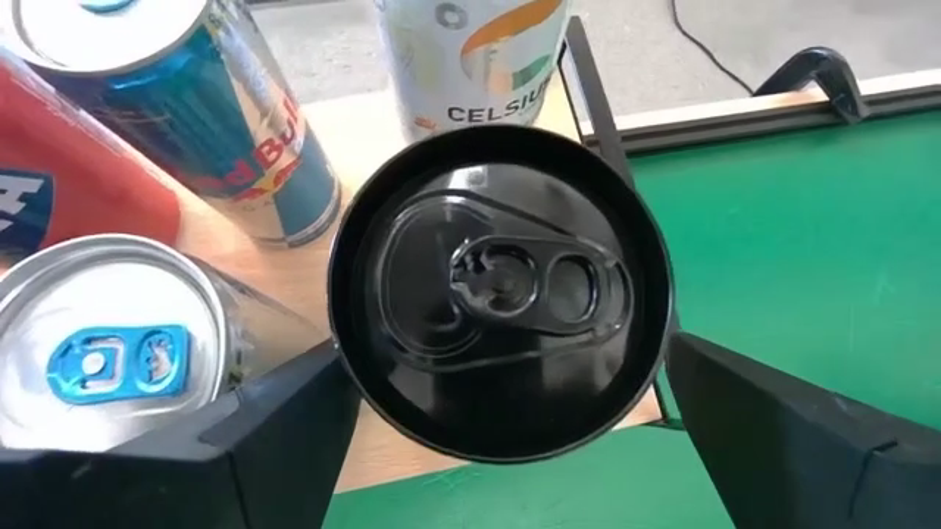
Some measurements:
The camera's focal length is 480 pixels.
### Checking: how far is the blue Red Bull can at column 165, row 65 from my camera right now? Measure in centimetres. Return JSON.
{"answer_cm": 11.2}

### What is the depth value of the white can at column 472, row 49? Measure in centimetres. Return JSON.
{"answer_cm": 11.9}

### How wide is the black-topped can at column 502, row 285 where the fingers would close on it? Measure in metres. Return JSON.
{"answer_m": 0.067}

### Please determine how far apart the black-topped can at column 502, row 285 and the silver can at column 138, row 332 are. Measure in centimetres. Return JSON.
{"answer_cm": 7.1}

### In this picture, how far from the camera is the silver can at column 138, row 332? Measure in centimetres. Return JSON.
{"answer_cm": 9.1}

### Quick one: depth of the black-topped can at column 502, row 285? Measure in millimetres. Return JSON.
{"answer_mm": 89}

